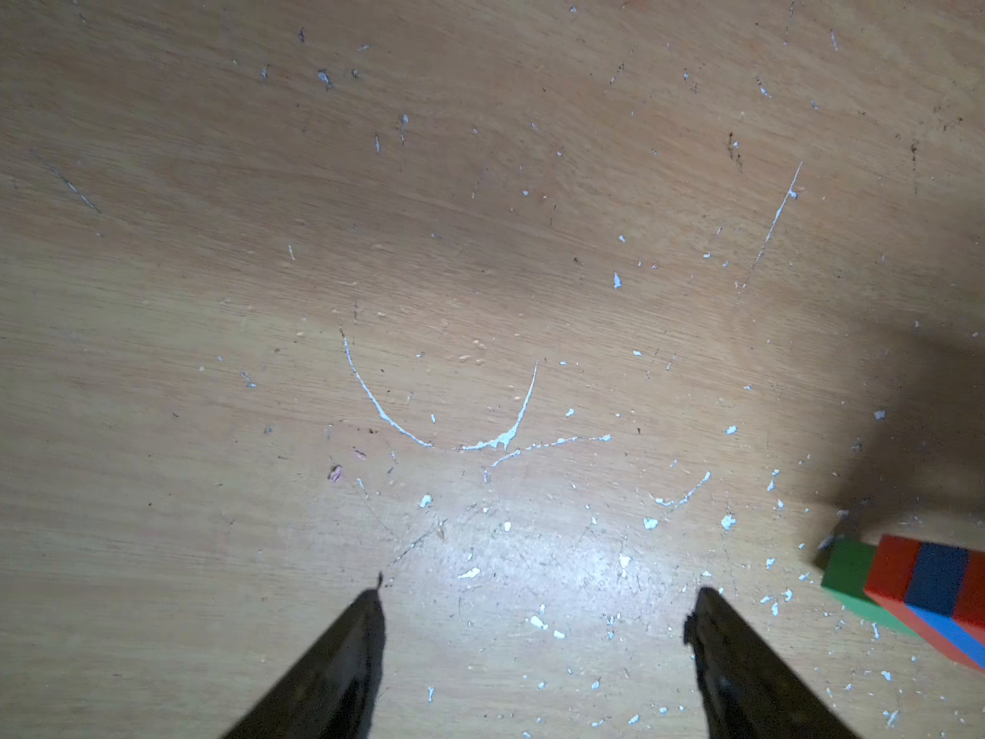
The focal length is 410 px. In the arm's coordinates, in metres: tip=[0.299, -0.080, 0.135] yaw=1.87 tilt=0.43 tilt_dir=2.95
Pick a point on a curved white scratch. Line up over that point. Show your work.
Curved white scratch: at (383, 414)
Spot straight below the gripper: (477, 453)
Gap right in the image ≈ -0.048 m
Gap up in the image ≈ 0.022 m
Image right, in the arm's axes = (cos(yaw), sin(yaw)) = (cos(1.87), sin(1.87)) = (-0.295, 0.956)
Image up, in the arm's axes = (-sin(yaw), cos(yaw)) = (-0.956, -0.295)
Move = gap right * image right + gap up * image up = -0.048 * (-0.295, 0.956) + 0.022 * (-0.956, -0.295) = (-0.007, -0.052) m
Target = tip + move = (0.299, -0.080) + (-0.007, -0.052) = (0.292, -0.132) m
Distance to move = sqrt((-0.007)^2 + (-0.052)^2) = 0.052 m
Already lined up (within 0.02 m)? 0.052 >= 0.02, so no
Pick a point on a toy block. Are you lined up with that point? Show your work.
Toy block: at (960, 609)
Spot straight below the gripper: (477, 453)
Gap right in the image ≈ 0.213 m
Gap up in the image ≈ -0.060 m
Image right, in the arm's axes = (cos(yaw), sin(yaw)) = (cos(1.87), sin(1.87)) = (-0.295, 0.956)
Image up, in the arm's axes = (-sin(yaw), cos(yaw)) = (-0.956, -0.295)
Move = gap right * image right + gap up * image up = 0.213 * (-0.295, 0.956) + (-0.060) * (-0.956, -0.295) = (-0.005, 0.221) m
Target = tip + move = (0.299, -0.080) + (-0.005, 0.221) = (0.294, 0.141) m
Distance to move = sqrt((-0.005)^2 + 0.221^2) = 0.221 m
Lined up (within 0.02 m)? 0.221 >= 0.02, so no
